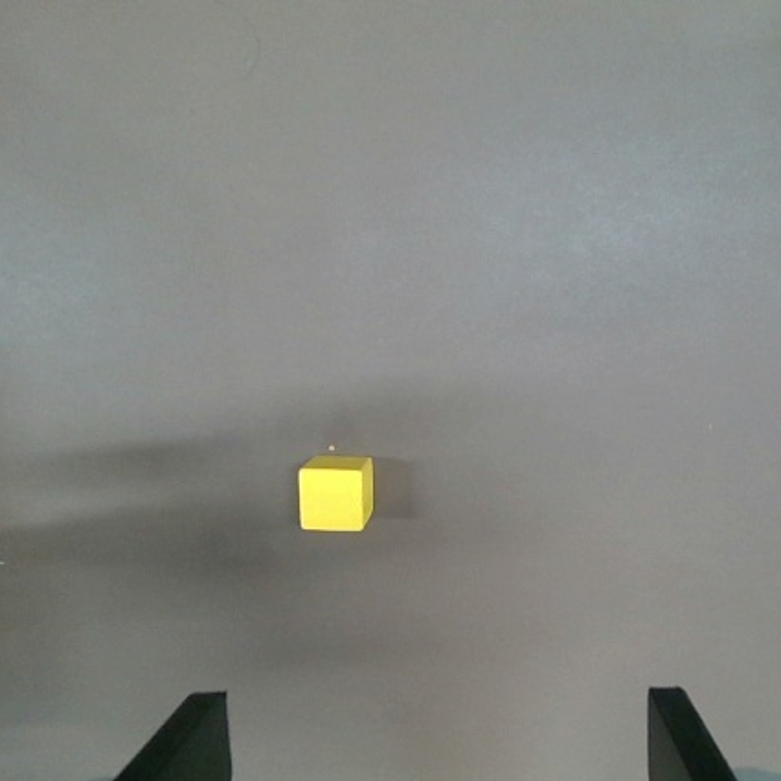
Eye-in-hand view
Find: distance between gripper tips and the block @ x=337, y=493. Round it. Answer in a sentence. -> The block @ x=337, y=493 lies roughly 39 cm from the fingertips.
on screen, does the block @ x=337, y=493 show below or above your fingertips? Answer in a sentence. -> In the picture, the block @ x=337, y=493 is above the fingertips.
